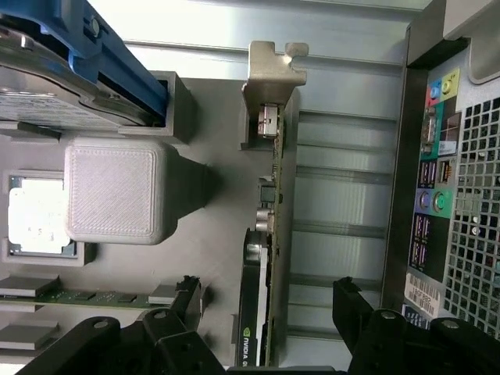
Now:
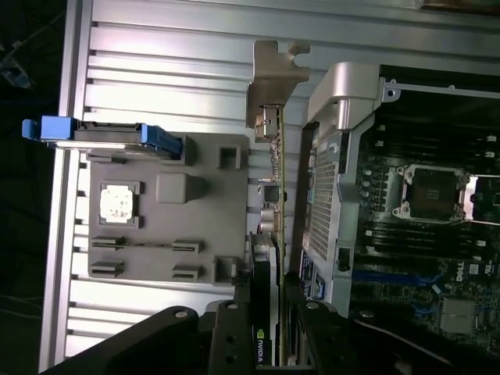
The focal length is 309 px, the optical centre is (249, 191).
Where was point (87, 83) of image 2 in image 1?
out of view
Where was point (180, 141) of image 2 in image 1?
[166, 88]
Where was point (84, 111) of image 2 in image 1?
out of view
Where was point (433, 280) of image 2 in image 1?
out of view
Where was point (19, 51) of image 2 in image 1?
out of view
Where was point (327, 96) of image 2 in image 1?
out of view
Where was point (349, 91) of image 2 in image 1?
out of view
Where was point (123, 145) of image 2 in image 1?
out of view
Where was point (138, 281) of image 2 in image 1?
hidden
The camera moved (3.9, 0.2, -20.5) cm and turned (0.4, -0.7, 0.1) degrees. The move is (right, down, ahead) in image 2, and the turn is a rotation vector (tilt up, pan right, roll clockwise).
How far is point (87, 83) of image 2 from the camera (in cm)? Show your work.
Same point in image 1: out of view, so can't triangulate
Depth ~ 43.7 cm
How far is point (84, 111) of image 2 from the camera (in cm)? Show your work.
Same point in image 1: out of view, so can't triangulate
Depth ~ 43.8 cm
